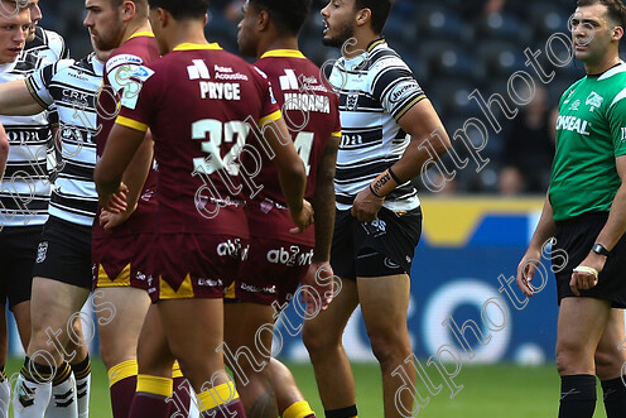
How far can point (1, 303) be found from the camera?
1537cm

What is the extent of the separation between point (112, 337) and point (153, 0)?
6.78 ft

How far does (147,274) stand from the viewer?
12.4m

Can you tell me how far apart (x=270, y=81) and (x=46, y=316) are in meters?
1.89

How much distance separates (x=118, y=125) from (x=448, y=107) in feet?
74.2

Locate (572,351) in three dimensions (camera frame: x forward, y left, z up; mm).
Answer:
(14537, -1294, -712)

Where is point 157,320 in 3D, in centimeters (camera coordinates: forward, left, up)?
(1294, 69, -49)

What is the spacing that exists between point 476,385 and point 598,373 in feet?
42.4

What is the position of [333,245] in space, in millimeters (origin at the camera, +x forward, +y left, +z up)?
(16178, -116, -204)

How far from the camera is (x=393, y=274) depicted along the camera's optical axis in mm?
15879

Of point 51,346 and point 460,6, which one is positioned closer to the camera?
point 51,346

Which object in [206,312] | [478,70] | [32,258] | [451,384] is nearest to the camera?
[206,312]

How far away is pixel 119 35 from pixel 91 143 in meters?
0.69

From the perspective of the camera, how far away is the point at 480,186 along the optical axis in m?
33.1

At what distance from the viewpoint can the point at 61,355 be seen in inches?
573

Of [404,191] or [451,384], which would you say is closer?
[404,191]

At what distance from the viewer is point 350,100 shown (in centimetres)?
1623

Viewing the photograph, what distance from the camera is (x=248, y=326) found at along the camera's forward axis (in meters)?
13.1

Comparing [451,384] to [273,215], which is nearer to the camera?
[273,215]

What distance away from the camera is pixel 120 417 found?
550 inches

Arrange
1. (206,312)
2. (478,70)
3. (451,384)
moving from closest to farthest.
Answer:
(206,312) < (451,384) < (478,70)

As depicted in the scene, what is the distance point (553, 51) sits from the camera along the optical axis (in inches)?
1412

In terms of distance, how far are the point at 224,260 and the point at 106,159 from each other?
657mm
